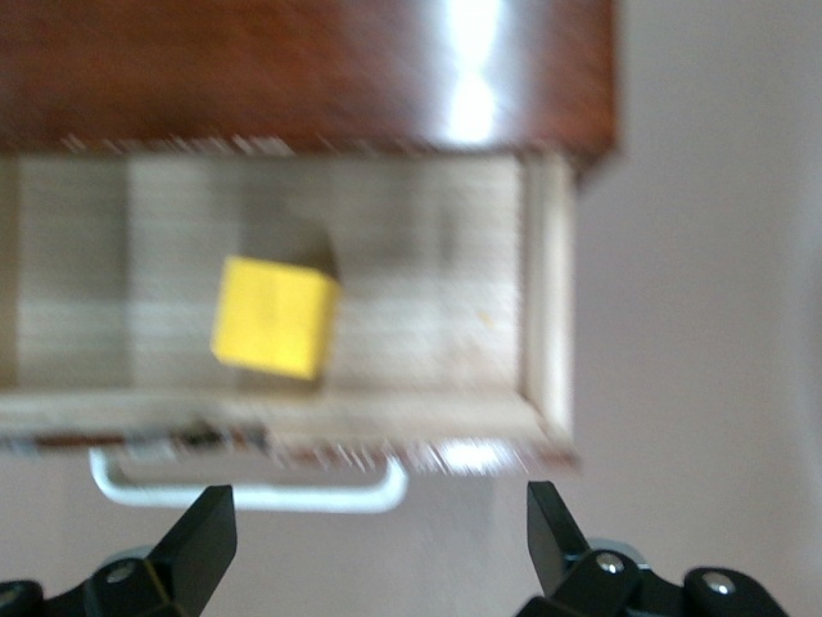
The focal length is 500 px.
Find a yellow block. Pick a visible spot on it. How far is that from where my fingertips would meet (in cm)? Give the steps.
Where the fingertips would meet: at (381, 491), depth ≈ 16.4 cm
Yellow block: at (275, 311), depth ≈ 24.0 cm
Forward = object depth - fingertip depth = 24.0 - 16.4 = 7.6 cm
Right of the fingertips ≈ -5.6 cm
Down from the fingertips ≈ -5.9 cm
Straight-line distance = √(forward² + right² + down²) = √(7.6² + (-5.6)² + (-5.9)²) = 11.1 cm
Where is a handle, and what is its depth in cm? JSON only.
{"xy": [341, 504], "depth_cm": 26.3}
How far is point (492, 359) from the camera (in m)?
0.28
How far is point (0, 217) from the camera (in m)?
0.29
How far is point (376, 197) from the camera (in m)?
0.29
